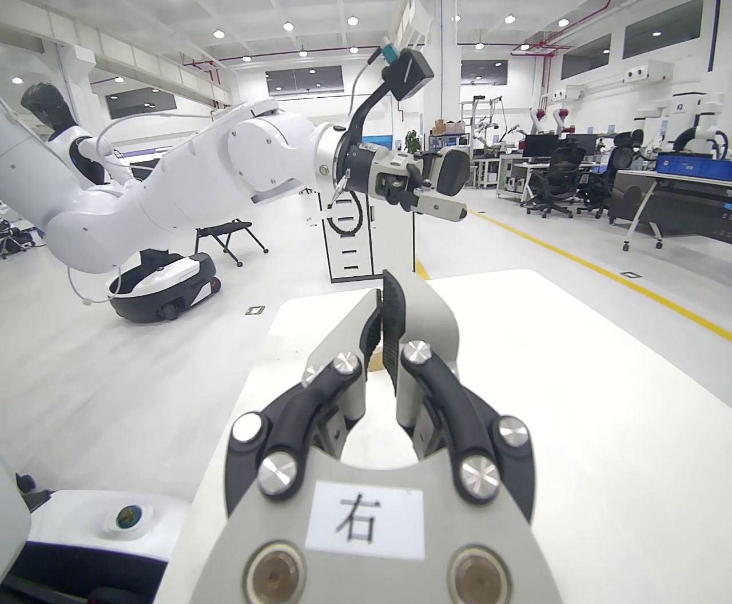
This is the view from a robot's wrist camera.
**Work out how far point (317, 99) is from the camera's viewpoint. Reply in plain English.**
It's 5.80 m away.

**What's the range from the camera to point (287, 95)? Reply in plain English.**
Roughly 6.03 m.

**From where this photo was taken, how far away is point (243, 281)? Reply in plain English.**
It's roughly 2.66 m from the lens.

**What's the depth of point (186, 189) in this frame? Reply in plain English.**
It's about 0.35 m away.

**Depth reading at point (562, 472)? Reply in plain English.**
Looks like 0.24 m.

